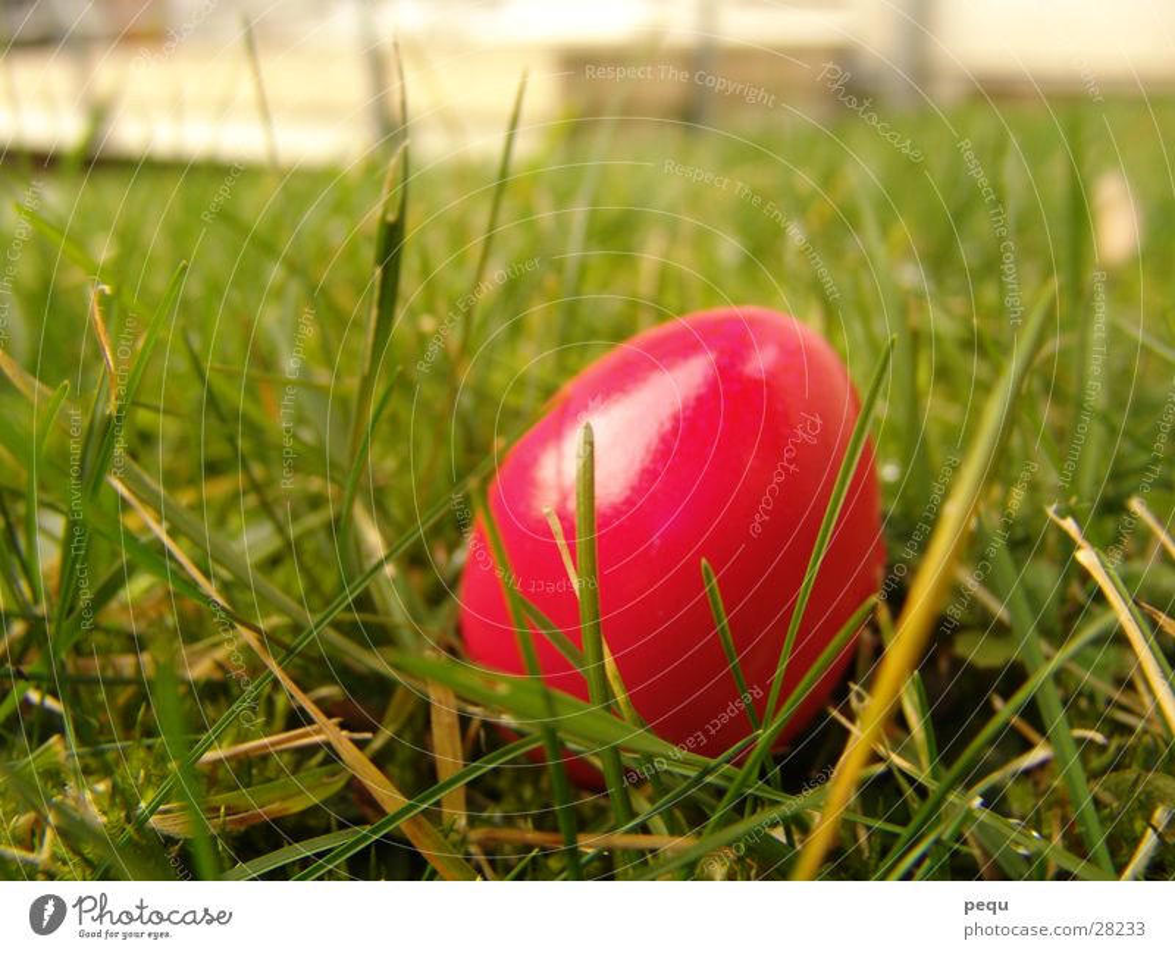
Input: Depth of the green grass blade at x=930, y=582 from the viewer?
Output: 6.3 in
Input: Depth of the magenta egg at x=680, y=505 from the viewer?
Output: 7.0 in
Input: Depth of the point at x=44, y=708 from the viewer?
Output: 7.6 in
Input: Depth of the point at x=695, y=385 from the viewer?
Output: 7.2 in
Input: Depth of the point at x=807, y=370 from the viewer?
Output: 7.4 in
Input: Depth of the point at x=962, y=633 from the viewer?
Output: 8.1 in
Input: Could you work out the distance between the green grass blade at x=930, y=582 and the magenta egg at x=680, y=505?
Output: 1.1 in
